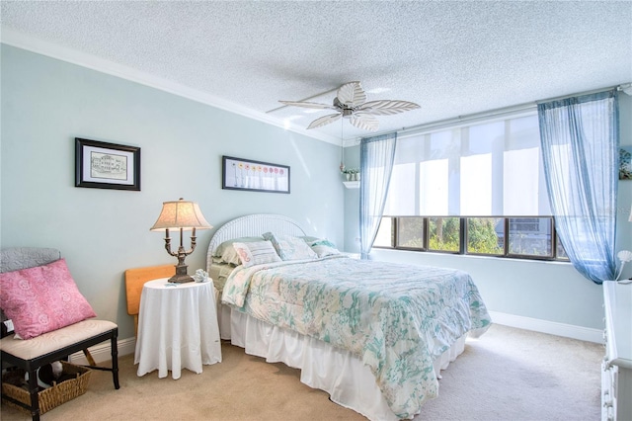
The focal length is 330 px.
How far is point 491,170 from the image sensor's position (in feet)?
13.8

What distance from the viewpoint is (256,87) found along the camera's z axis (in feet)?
11.4

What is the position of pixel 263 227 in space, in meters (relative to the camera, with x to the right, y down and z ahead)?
(-0.70, 0.23, 4.30)

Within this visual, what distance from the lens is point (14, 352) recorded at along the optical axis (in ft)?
6.46

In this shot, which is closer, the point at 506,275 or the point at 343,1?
the point at 343,1

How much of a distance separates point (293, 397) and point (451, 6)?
2.91m

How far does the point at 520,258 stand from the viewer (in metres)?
4.07

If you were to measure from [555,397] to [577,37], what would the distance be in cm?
271

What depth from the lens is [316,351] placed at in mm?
2535

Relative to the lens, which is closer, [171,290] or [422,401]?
[422,401]

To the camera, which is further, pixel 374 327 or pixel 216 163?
pixel 216 163

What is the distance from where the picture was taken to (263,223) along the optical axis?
169 inches

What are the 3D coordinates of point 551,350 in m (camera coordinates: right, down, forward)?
(2.37, 1.40, 3.27)

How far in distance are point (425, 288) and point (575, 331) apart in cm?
241

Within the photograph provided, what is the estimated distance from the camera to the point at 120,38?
255 centimetres

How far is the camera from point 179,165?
349 centimetres

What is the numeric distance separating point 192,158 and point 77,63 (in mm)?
1260

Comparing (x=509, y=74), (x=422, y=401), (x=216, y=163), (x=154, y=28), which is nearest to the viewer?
(x=422, y=401)

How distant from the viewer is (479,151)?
14.1 feet

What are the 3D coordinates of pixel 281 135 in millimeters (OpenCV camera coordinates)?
(-492, -1076, 4691)

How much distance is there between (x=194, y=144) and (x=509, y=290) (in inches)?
164

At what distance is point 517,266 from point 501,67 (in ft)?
7.80

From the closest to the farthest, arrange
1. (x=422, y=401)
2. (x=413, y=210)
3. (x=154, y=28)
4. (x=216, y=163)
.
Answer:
(x=422, y=401)
(x=154, y=28)
(x=216, y=163)
(x=413, y=210)
